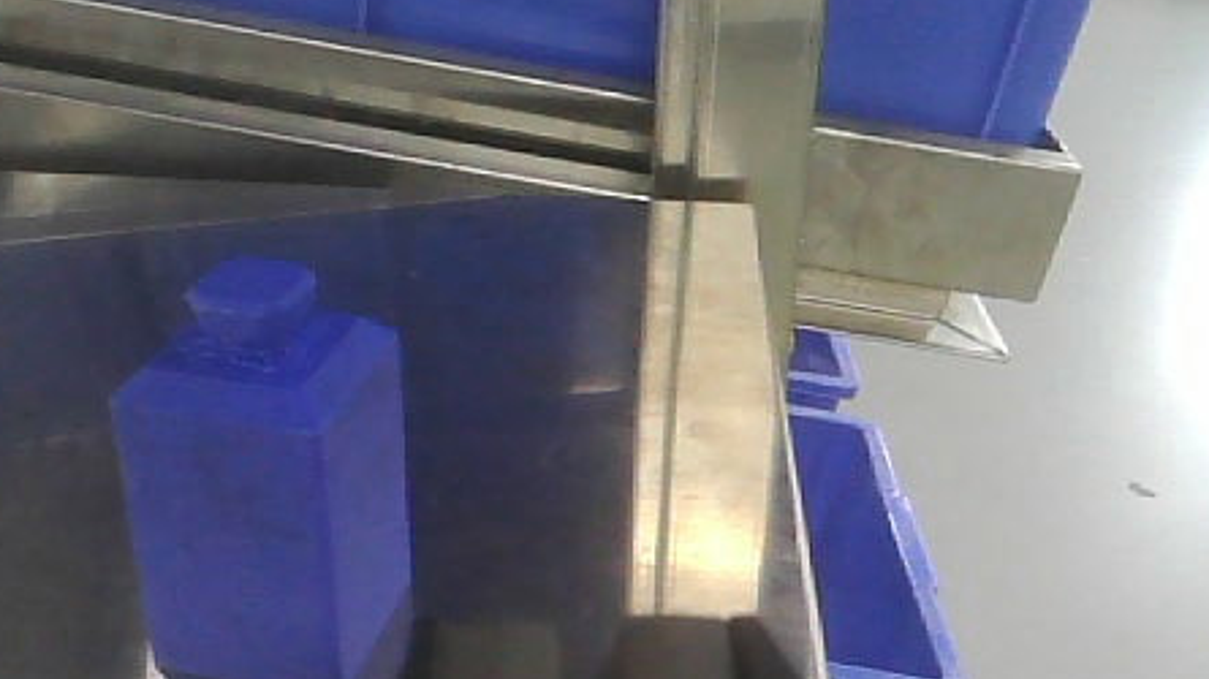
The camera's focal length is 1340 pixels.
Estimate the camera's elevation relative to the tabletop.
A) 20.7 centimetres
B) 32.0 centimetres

A

